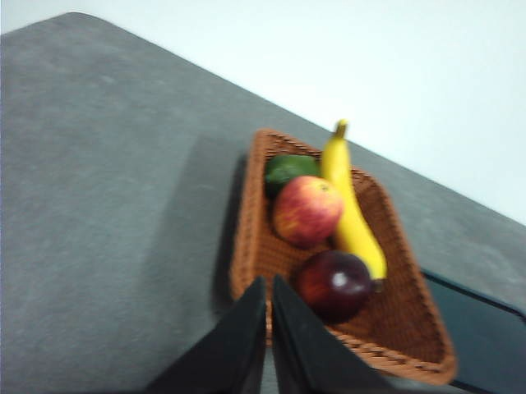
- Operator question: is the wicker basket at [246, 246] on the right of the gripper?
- No
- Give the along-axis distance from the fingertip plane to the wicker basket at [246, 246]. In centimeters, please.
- 15 centimeters
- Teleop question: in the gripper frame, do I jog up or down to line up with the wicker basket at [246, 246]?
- Down
